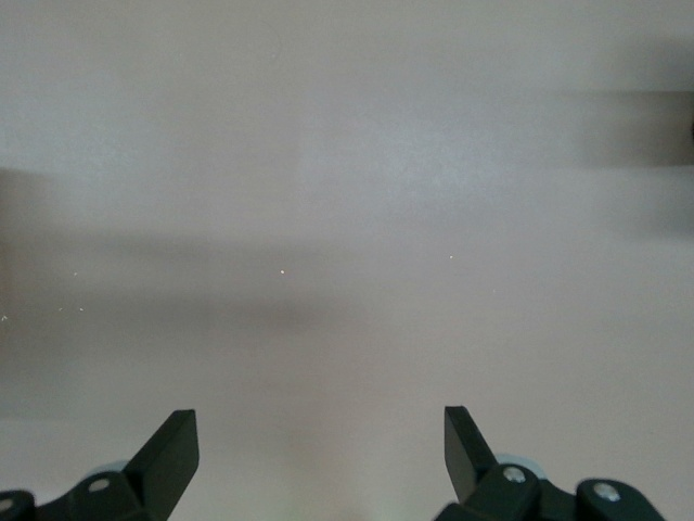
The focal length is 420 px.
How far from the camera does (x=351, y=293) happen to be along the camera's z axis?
0.62 meters

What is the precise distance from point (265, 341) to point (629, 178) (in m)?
0.58

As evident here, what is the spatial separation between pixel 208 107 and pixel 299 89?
0.430ft

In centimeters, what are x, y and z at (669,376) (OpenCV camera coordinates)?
(48.3, 17.2, 62.8)

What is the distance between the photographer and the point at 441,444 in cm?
65.8

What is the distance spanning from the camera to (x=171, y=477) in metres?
0.13

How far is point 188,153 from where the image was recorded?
59.8 cm

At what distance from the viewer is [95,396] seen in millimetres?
663

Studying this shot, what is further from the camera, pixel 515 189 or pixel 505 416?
pixel 505 416

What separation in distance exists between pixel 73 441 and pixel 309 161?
59.2cm

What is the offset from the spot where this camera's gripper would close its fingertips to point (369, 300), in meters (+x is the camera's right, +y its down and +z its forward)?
(0.040, -0.004, 0.460)

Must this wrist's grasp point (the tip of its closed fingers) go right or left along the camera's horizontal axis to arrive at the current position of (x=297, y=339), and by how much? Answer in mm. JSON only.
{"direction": "left", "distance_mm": 68}

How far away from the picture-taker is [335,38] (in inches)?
22.32

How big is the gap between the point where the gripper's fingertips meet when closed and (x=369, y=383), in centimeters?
50.0

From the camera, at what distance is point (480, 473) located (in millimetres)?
114

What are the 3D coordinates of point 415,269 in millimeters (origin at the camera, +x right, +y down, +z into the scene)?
(97, 11, 615)

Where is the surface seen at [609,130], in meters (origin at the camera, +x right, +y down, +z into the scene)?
(0.360, -0.182, 0.575)

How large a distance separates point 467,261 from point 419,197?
117 mm

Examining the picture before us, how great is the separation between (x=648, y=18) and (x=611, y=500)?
2.236 ft

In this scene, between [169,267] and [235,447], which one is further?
[235,447]

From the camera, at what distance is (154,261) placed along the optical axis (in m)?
0.62

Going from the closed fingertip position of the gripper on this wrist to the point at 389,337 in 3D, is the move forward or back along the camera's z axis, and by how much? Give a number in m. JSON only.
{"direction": "forward", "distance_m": 0.469}

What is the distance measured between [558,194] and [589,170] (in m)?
0.05

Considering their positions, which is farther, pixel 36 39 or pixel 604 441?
pixel 604 441

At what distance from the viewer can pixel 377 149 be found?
0.59 m
